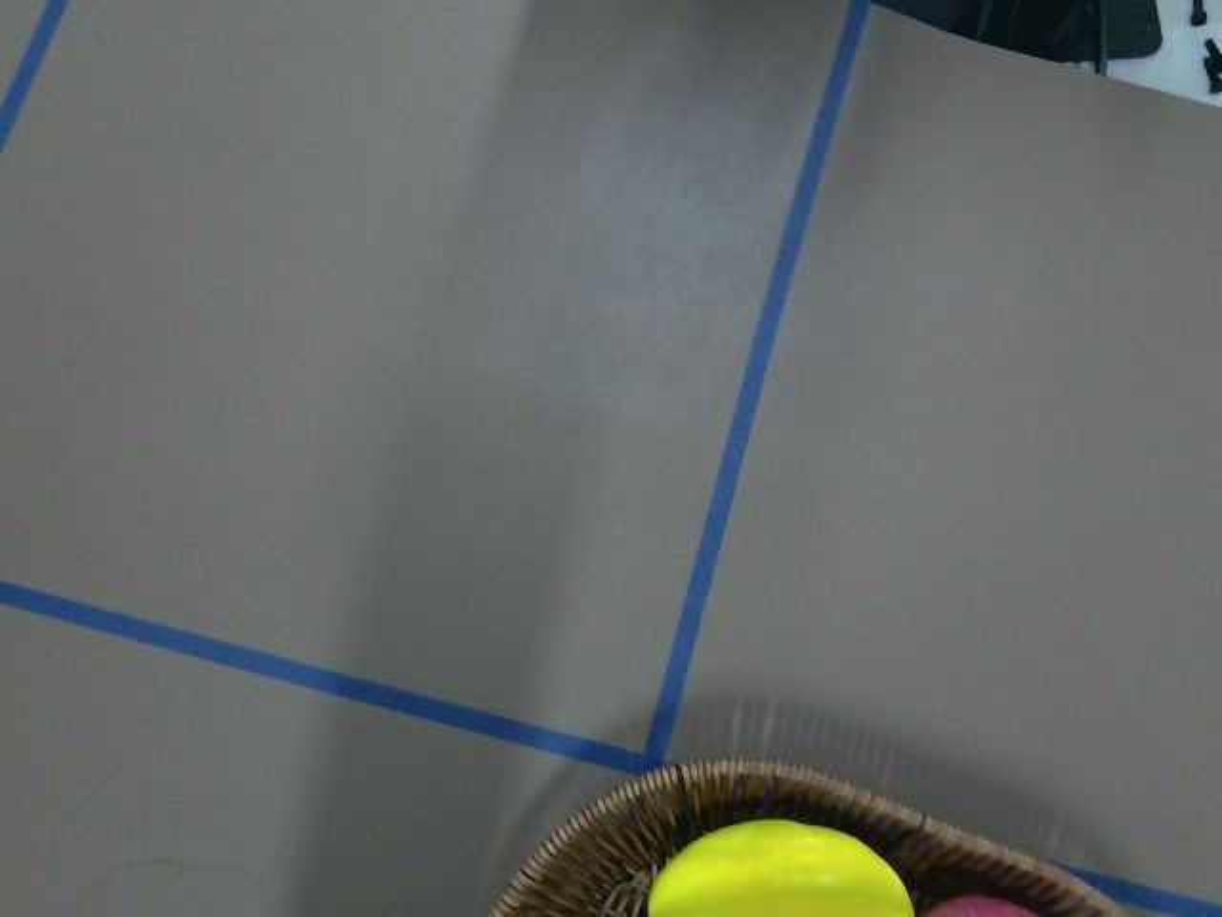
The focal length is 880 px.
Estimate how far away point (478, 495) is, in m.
0.425
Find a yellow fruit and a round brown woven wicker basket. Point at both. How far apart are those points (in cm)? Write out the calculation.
Yellow fruit: pixel (770, 868), depth ≈ 35.2 cm
Round brown woven wicker basket: pixel (596, 868), depth ≈ 37.7 cm
Offset in the image plane ≈ 7.1 cm
Depth offset = 37.7 - 35.2 = 2.5 cm
Total distance = sqrt(offset in the image plane^2 + depth offset^2) = sqrt(7.1^2 + 2.5^2) = 7.5 cm
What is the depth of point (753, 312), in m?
0.441
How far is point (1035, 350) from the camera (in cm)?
44.2
